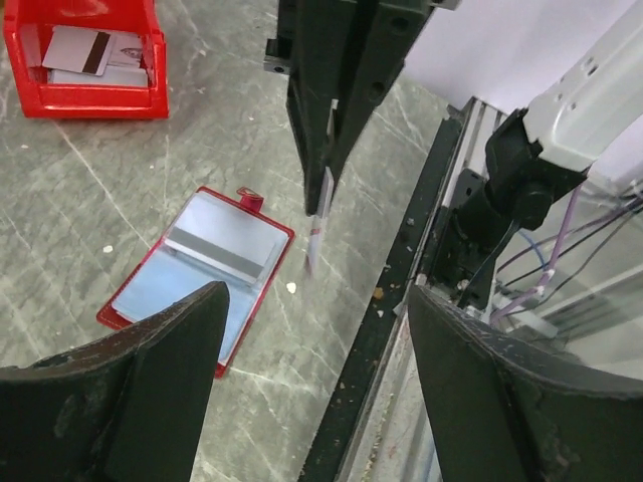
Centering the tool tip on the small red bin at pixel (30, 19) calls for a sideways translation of 27.8 cm to the left.
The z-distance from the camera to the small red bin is 36.7 cm.
